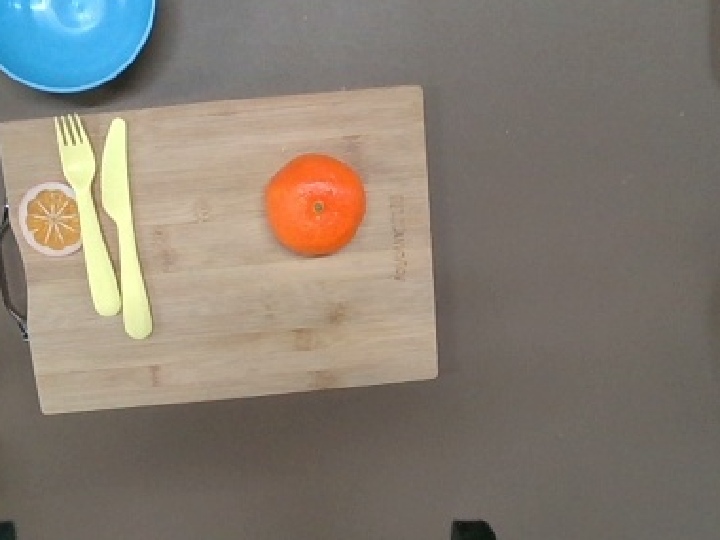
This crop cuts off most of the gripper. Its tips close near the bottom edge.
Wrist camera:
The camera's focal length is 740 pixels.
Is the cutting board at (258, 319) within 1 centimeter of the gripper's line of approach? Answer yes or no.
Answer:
No.
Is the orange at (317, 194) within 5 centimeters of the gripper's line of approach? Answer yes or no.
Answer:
No.
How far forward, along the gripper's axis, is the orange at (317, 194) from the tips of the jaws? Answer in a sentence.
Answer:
Moving straight along its axis, the tool tip reaches the level of the orange at (317, 194) after 36.7 centimeters.
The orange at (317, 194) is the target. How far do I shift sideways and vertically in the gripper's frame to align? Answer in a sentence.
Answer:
The sideways and vertical offset from the gripper's axis to the orange at (317, 194) is 3.4 centimeters to the right and 7.7 centimeters up.
